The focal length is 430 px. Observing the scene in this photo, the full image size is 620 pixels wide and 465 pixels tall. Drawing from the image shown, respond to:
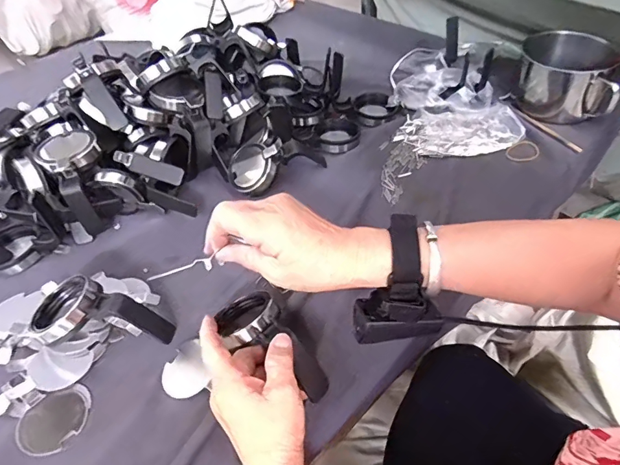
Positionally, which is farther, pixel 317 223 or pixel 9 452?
pixel 9 452

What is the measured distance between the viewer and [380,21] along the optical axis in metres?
0.97

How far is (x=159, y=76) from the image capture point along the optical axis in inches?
22.75

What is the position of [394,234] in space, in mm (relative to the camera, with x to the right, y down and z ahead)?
(68, 1, 338)

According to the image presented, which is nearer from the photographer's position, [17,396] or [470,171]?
[17,396]

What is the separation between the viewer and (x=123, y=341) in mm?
464

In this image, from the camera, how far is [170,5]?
991 millimetres

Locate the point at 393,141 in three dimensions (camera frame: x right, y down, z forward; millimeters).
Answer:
(128, -138, 647)

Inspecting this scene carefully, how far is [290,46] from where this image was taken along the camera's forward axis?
2.361 feet

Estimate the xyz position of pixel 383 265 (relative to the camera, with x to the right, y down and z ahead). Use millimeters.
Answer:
(57, 26, 330)

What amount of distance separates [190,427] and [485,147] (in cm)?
51.5

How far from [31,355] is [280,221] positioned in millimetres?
324

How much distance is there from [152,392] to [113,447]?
2.02 inches

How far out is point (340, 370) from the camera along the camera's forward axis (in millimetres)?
417

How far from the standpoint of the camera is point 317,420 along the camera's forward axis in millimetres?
397

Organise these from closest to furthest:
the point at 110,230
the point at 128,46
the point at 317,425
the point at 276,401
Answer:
the point at 276,401 → the point at 317,425 → the point at 110,230 → the point at 128,46

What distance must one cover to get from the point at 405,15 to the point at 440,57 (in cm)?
29.3

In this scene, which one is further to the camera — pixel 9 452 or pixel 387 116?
pixel 387 116

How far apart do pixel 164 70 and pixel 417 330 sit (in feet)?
1.51

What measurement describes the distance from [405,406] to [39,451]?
40.2 cm

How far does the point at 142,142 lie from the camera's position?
23.26 inches

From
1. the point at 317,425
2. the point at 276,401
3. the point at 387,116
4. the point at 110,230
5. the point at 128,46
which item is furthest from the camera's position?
the point at 128,46

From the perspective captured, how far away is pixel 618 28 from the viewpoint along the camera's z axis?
22.24 inches
